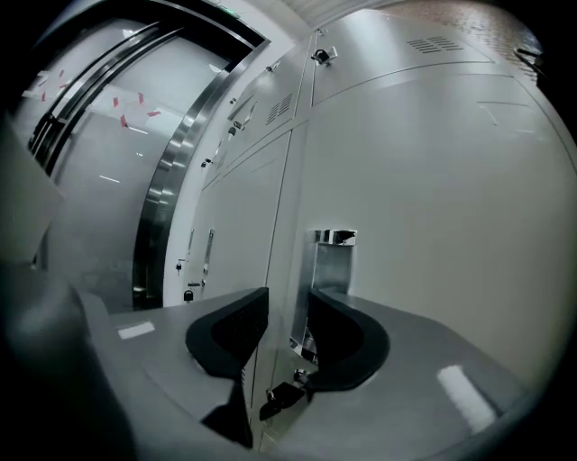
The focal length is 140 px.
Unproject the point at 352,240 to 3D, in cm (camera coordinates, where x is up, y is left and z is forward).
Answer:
(-0.9, -4.8, 9.7)

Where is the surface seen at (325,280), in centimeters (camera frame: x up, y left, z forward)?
(-4.8, -3.4, 11.8)

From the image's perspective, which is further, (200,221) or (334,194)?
(200,221)

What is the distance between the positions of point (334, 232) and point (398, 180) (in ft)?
0.21

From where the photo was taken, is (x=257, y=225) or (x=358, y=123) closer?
(x=358, y=123)

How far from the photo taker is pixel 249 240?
0.19 meters

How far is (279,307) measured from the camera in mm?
128

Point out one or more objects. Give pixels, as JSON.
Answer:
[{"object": "small lock", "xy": [281, 396]}]

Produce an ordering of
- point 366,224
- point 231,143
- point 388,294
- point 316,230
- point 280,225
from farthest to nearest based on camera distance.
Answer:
point 231,143
point 280,225
point 316,230
point 366,224
point 388,294

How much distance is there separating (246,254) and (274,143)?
0.18 m

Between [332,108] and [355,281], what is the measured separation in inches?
7.78

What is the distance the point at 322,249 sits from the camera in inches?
4.47

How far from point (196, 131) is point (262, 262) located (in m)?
0.79

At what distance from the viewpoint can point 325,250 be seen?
0.364 feet

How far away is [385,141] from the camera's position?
0.09 meters

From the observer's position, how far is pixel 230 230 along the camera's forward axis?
9.43 inches

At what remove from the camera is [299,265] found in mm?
124

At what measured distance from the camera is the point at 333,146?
0.13 m
